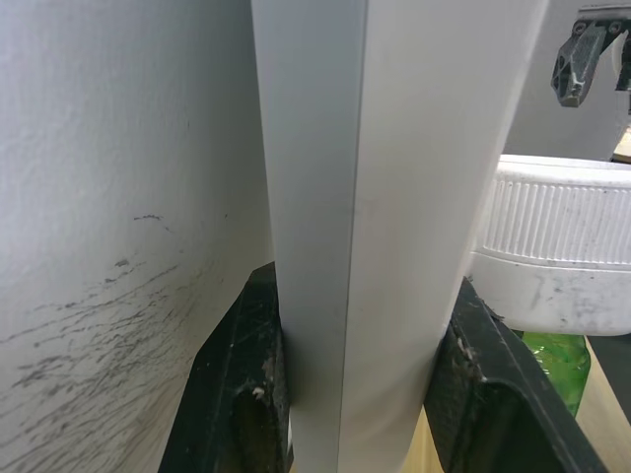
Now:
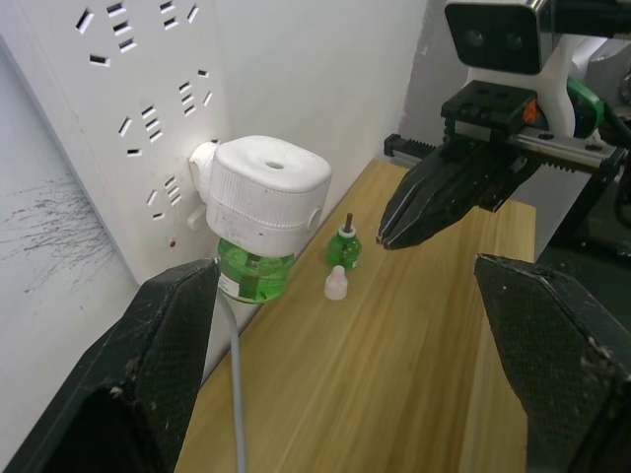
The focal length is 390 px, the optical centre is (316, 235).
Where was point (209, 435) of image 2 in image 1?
out of view
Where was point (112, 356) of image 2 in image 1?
on the gripper
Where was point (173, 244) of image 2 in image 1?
hidden
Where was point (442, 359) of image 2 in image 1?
out of view
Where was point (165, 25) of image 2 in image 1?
out of view
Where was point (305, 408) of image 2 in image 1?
out of view
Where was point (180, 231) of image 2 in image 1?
hidden
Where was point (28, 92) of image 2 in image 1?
out of view
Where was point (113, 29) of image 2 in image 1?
out of view
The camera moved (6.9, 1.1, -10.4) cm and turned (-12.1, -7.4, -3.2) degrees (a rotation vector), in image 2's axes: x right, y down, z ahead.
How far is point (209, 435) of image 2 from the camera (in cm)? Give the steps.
In image 1: out of view, so can't triangulate
Depth by eye: about 34.2 cm
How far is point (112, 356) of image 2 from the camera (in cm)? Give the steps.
In image 1: it moves with the camera, so can't triangulate
Depth by eye: about 6.1 cm
